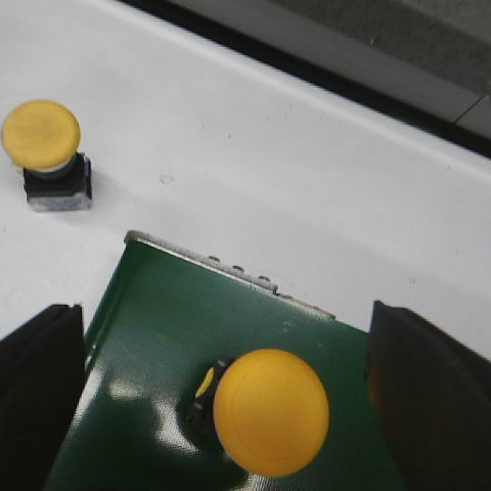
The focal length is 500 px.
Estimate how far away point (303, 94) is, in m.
0.38
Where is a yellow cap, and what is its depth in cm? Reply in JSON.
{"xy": [271, 404], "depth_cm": 16.2}
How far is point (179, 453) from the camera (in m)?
0.22
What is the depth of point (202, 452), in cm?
22.1
